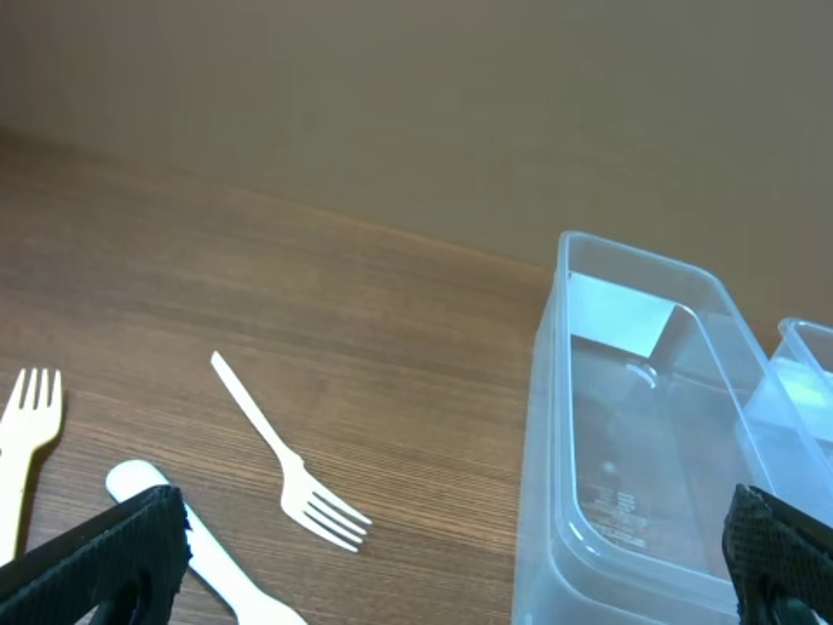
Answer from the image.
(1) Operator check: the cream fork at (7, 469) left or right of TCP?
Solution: left
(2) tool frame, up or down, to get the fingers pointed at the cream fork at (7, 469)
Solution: down
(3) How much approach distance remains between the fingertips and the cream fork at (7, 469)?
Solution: 13 cm
